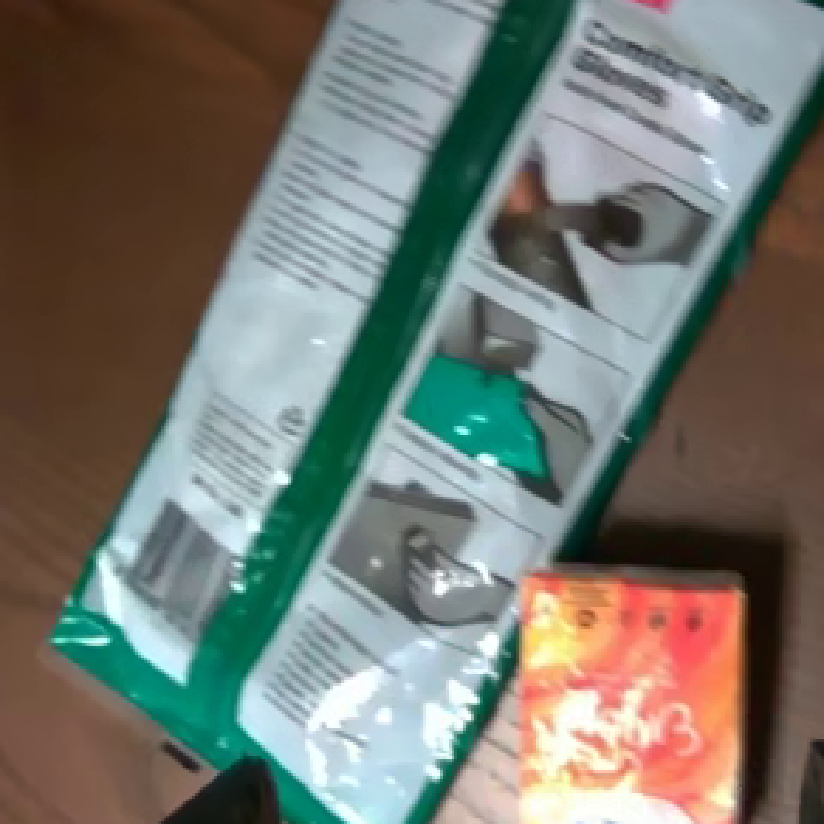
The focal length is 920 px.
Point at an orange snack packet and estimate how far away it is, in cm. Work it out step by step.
Position in the image: (633, 636)
Opposite edges: (522, 724), (739, 733)
Span in pixels = sqrt((739 - 522)^2 + (733 - 724)^2) = 217 px
Real span: about 5.1 cm
Depth = focal length * real span / span in pixels = 920 * 5.1 / 217 = 21.6 cm
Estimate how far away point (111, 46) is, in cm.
29.2
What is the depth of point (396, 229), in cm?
24.8
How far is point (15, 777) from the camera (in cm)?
32.4
